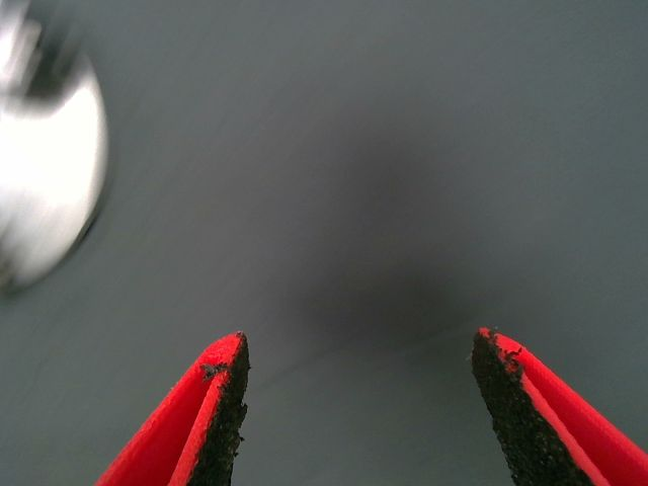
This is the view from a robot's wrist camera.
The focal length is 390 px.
What's the depth to point (356, 241)? (in metres)

0.193 m

How far away does point (174, 16) sit from the point where this was shot? (in metres)

0.158 m

Which is closest to the camera between point (552, 228) and point (96, 132)?

Point (96, 132)

Quick one: depth of point (181, 94)? (in metres)

0.168 m

Which one is more distant from the lens: point (126, 222) or point (226, 356)?

Point (126, 222)

Measure point (226, 356) to point (356, 241), straight line. (in metres)

0.120 m

